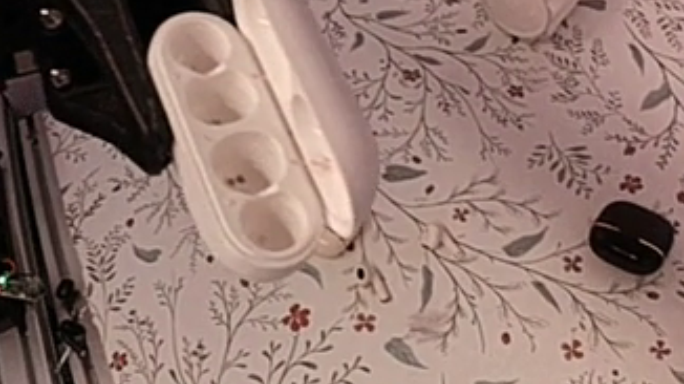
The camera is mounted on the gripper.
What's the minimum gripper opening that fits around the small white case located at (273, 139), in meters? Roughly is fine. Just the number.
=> 0.04
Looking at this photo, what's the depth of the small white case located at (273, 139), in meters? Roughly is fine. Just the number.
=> 0.16
